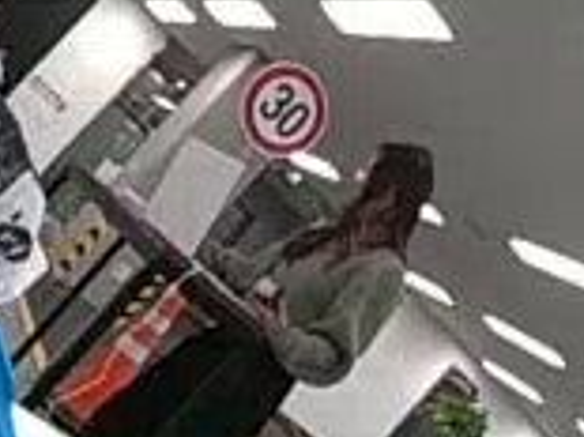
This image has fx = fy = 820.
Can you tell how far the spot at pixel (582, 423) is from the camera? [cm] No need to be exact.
Roughly 749 cm.
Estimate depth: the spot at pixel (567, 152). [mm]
Roughly 4230 mm.
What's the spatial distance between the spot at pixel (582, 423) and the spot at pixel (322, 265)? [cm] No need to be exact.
Roughly 620 cm.
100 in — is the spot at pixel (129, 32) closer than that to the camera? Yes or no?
No.
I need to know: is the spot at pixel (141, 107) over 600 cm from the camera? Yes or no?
Yes.
